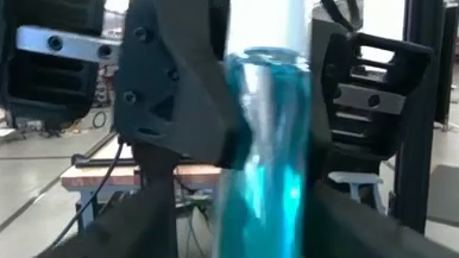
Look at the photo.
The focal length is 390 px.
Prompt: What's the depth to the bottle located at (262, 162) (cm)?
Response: 9.3

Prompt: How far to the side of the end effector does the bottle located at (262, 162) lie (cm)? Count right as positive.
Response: +0.4

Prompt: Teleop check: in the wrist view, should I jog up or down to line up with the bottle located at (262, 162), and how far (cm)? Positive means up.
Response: +1.6

